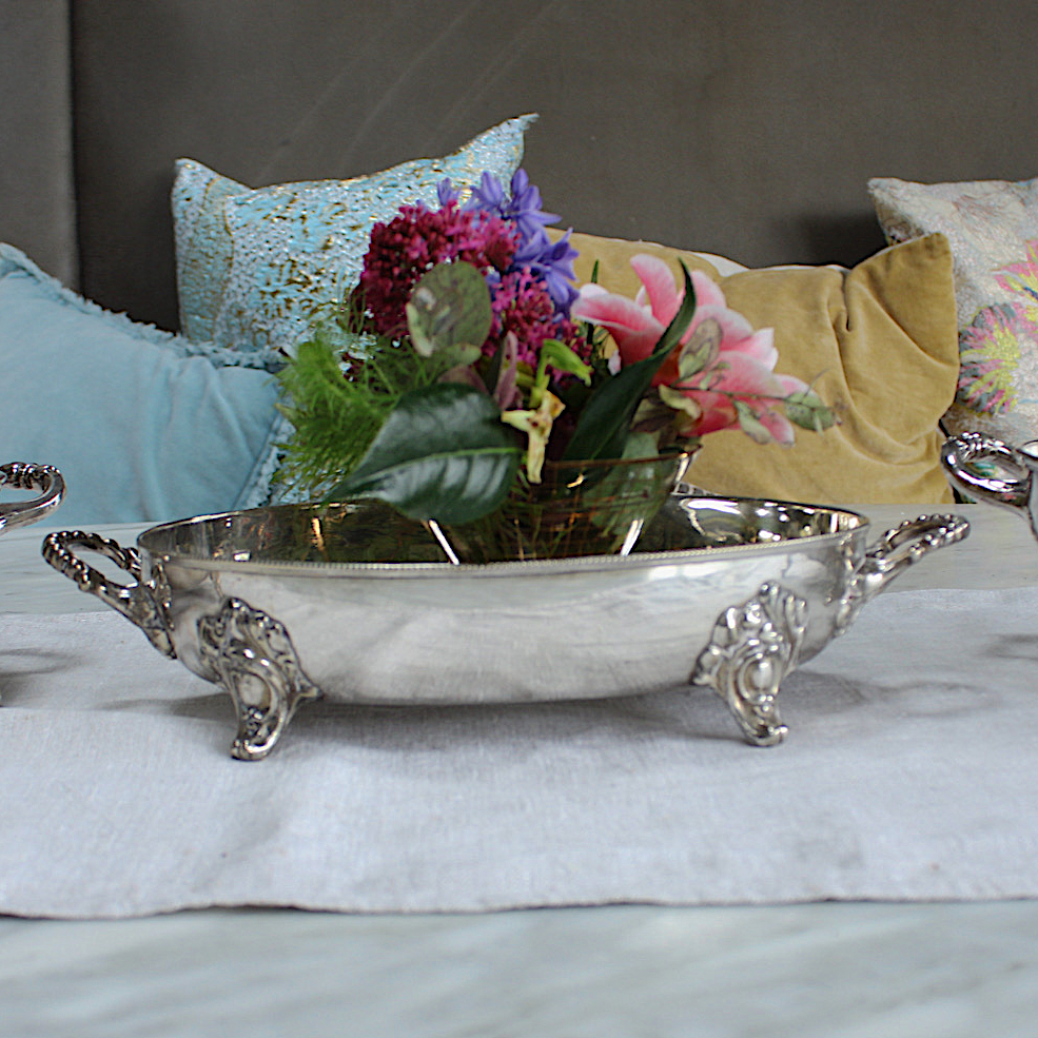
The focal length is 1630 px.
How far off is the flower arrangement at 516,372 from whoever took this picture?
(a) 118.1 centimeters
(b) 215.3 centimeters
(c) 64.8 centimeters
c

Please report the distance between the lens and the silver serving dish at 498,614.
(a) 118.5 centimeters
(b) 63.9 centimeters
b

depth of pixel 650,781
(a) 63.5 centimeters
(b) 31.0 centimeters
a

Estimate depth: the pink lily at 715,337.
(a) 26.6 centimeters
(b) 17.0 centimeters
(c) 41.8 centimeters
(d) 65.5 centimeters
d

Now find how far pixel 86,760 is from the scrolled silver foot at 255,674.
(a) 4.0 centimeters
(b) 7.9 centimeters
b

What distance separates the scrolled silver foot at 255,674 from the camera?
(a) 129.2 centimeters
(b) 249.9 centimeters
(c) 66.8 centimeters
c

